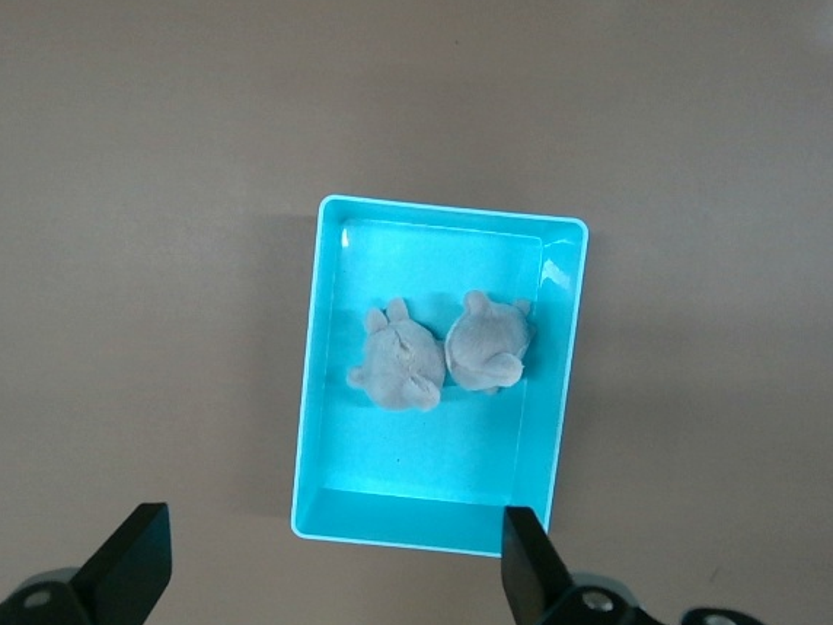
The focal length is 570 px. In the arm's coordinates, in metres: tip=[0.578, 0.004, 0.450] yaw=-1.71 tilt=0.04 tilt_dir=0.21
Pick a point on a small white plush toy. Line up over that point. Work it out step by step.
Small white plush toy: at (401, 376)
Spot straight below the gripper: (367, 365)
Offset right in the picture ~ 0.033 m
Offset up in the picture ~ -0.008 m
Picture right, in the arm's axes = (cos(yaw), sin(yaw)) = (cos(-1.71), sin(-1.71)) = (-0.139, -0.990)
Picture up, in the arm's axes = (-sin(yaw), cos(yaw)) = (0.990, -0.139)
Move = offset right * picture right + offset up * picture up = 0.033 * (-0.139, -0.990) + (-0.008) * (0.990, -0.139) = (-0.013, -0.032) m
Goal = tip + move = (0.578, 0.004) + (-0.013, -0.032) = (0.565, -0.028) m
Distance to move = sqrt((-0.013)**2 + (-0.032)**2) = 0.035 m
Already lined up (within 0.02 m)? 0.035 >= 0.02, so no
